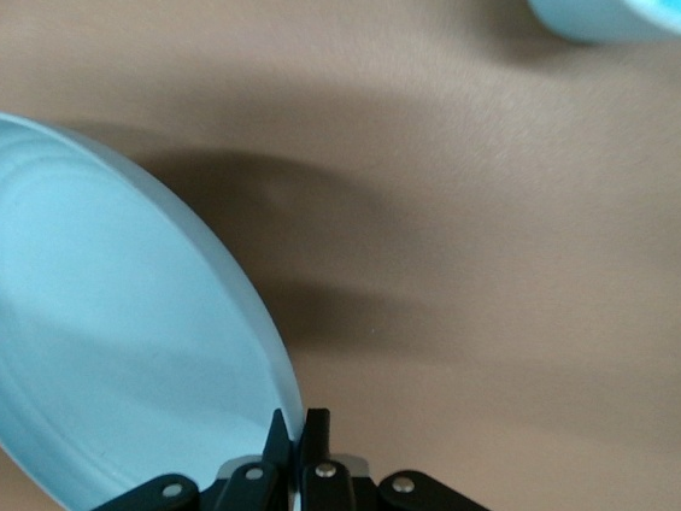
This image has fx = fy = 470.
> I need the actual distance from the blue plate at (101, 332) to the point at (651, 43), not the on-screen one.
a. 0.06 m
b. 0.12 m
c. 0.25 m
c.
> I need the actual distance from the point at (620, 225) to the point at (312, 160), not the on-screen one.
a. 0.14 m
b. 0.07 m
a.
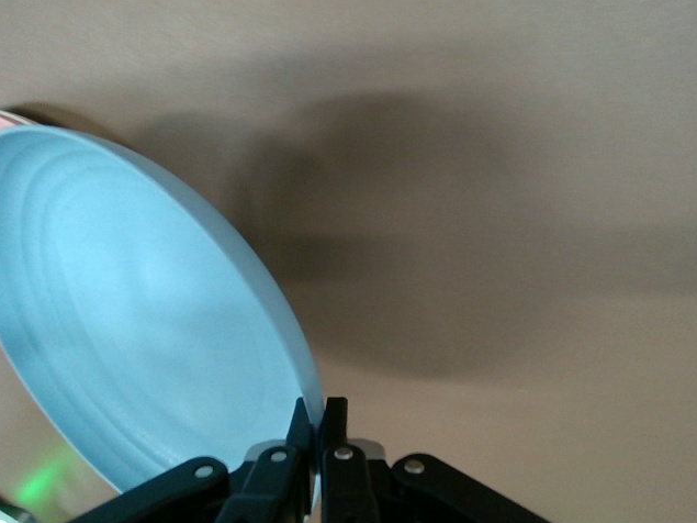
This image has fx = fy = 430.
> I need the actual distance from the point at (667, 277) to the table at (524, 163), not the on-screen one.
a. 0.11 m
b. 0.05 m
c. 0.01 m
d. 0.03 m
a.
> I need the actual distance from the point at (583, 259) to the point at (346, 218), not the on-screen one.
a. 0.26 m
b. 0.14 m
b.
